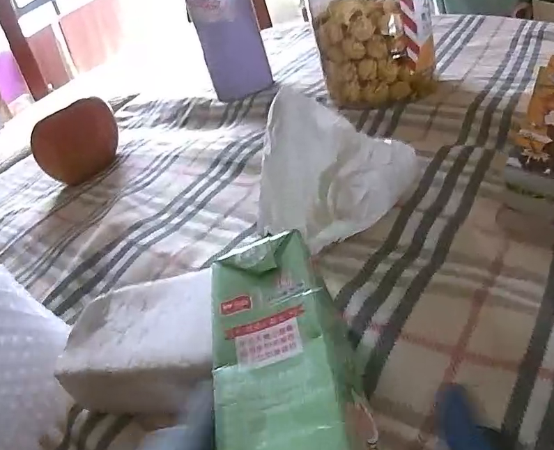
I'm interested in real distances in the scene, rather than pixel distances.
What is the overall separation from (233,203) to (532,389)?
0.199 m

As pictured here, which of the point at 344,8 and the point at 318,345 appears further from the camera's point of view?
the point at 344,8

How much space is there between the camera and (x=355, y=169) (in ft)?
0.621

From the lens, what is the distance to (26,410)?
5.90 inches

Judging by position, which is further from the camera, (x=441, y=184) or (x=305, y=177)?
(x=441, y=184)

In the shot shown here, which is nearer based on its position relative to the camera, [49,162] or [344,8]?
[344,8]

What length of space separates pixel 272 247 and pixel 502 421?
0.298ft

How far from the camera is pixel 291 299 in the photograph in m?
0.112

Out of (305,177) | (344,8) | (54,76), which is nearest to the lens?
(305,177)

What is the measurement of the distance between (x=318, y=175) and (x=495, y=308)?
9.5cm

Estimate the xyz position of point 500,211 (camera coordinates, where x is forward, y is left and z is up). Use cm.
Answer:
(18.3, -10.4, 0.9)

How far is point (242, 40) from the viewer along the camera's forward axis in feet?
1.289

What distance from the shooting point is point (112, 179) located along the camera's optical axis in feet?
1.217

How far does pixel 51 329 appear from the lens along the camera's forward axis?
0.560 feet

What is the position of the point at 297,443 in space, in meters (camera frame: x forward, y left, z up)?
(0.078, -0.003, -0.044)

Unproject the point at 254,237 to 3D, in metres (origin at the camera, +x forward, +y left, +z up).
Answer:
(0.228, 0.012, -0.007)

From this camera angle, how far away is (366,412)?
115 millimetres

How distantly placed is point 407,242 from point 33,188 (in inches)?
16.83

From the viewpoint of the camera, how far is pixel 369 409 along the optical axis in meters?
0.122

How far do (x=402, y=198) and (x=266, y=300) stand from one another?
126mm

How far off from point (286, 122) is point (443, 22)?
0.404 metres

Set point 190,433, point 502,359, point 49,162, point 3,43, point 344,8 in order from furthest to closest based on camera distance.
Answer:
1. point 3,43
2. point 49,162
3. point 344,8
4. point 502,359
5. point 190,433

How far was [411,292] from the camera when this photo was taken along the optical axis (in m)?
0.162
